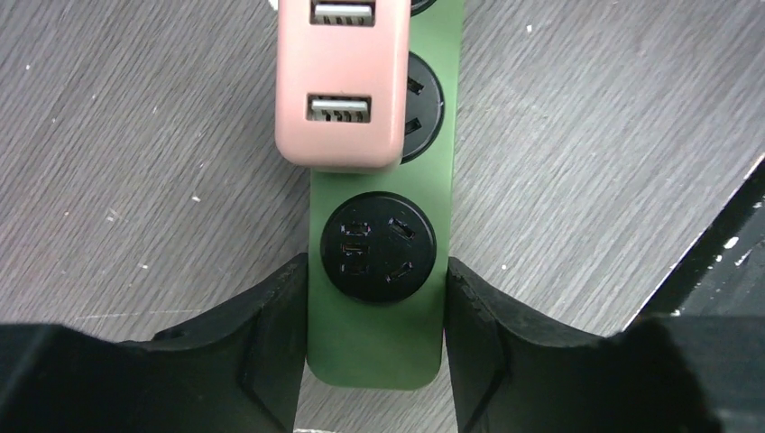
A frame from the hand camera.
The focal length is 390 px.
If I tell someone to run a cable straight from the camera to one object, which needs less cable, the pink adapter or the round socket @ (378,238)?
The pink adapter.

Which of the round socket or the pink adapter could the wrist camera touch with a shorter straight move?
The pink adapter.

